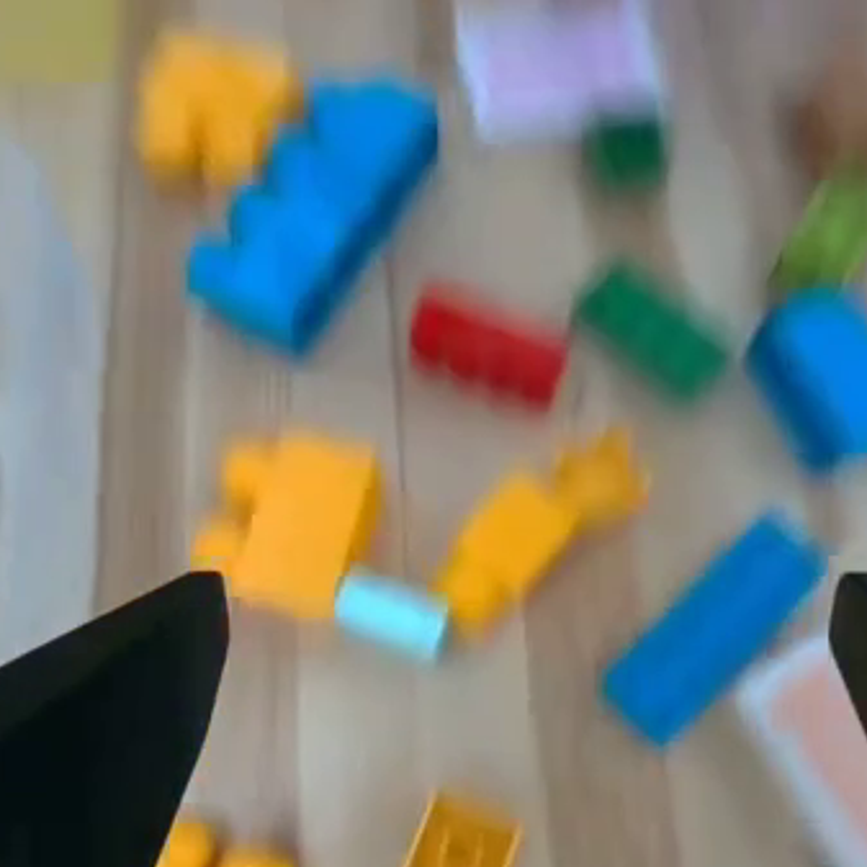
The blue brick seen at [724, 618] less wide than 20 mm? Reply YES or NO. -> NO.
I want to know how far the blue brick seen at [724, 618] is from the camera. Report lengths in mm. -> Roughly 311 mm.
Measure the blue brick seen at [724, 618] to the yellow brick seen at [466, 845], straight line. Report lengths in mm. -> Roughly 123 mm.
